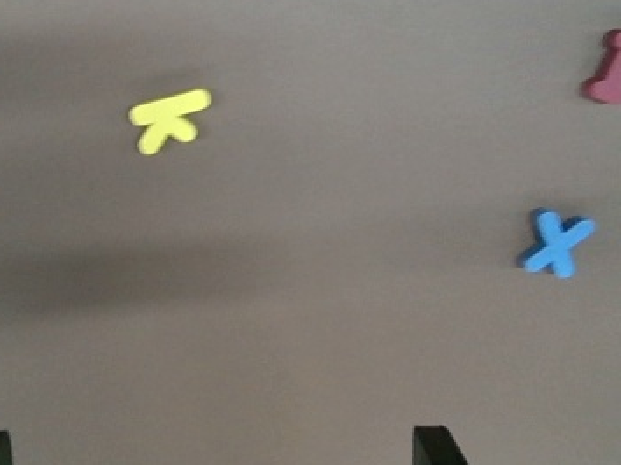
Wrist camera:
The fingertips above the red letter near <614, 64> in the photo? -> No.
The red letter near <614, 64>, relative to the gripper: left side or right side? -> Right for the red letter near <614, 64>.
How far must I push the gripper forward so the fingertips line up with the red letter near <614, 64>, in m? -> Around 0.146 m to go.
